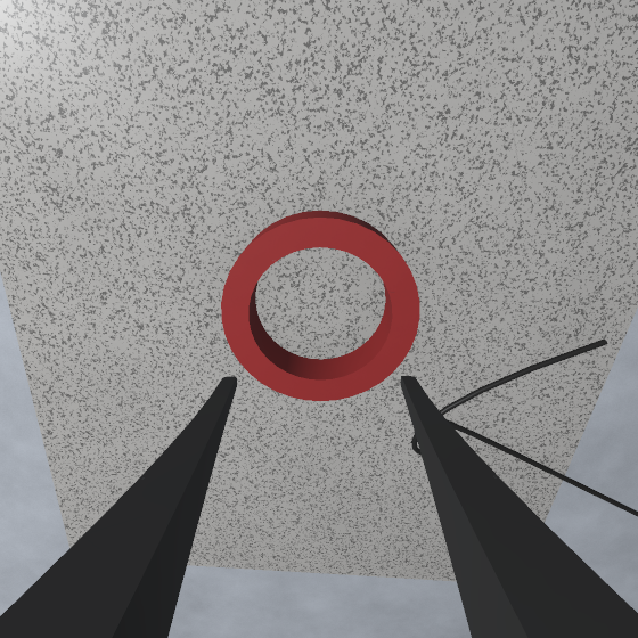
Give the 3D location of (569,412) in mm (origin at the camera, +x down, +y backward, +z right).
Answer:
(62, -259, 166)

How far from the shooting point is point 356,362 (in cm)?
22.7

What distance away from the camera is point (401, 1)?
0.173 m

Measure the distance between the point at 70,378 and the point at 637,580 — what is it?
0.467 meters

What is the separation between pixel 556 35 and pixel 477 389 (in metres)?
0.188

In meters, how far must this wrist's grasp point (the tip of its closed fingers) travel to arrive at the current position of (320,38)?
0.154

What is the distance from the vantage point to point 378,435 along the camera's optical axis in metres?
0.267

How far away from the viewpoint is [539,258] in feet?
0.714

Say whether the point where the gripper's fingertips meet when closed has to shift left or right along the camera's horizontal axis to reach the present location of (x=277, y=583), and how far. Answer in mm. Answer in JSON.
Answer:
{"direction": "left", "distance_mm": 35}

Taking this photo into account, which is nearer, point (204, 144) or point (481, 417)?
point (204, 144)

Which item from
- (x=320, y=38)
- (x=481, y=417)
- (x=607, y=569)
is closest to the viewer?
(x=320, y=38)

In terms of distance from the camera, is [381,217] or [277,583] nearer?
[381,217]

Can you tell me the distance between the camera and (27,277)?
22.4cm

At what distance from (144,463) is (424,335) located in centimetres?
21.4

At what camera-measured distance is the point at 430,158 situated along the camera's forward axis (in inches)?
7.79

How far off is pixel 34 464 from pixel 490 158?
35.4cm

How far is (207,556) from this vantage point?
31.7cm

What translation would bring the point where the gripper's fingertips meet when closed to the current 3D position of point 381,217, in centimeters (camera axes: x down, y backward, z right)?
(-8.1, -4.3, 3.3)

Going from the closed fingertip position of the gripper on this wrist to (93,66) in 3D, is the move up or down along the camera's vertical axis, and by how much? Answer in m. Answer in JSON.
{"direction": "up", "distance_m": 0.144}

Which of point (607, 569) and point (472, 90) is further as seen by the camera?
point (607, 569)

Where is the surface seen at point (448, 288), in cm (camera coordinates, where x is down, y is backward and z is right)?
(-1.7, -22.5, 7.4)

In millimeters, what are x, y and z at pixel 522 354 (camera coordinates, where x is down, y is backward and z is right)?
(22, -242, 126)

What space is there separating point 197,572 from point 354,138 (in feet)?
1.144

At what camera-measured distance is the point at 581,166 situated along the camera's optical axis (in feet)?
0.652

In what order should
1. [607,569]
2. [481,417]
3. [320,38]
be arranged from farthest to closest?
[607,569], [481,417], [320,38]

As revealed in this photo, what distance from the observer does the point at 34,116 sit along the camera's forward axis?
0.192m

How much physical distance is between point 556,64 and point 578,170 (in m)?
0.051
